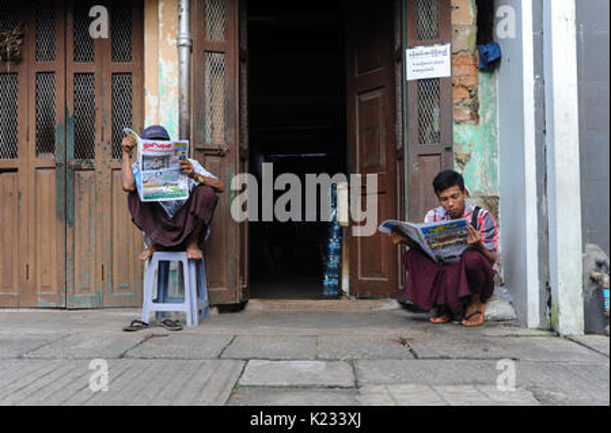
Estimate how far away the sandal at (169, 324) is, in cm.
385.0
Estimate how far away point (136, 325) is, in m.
3.829
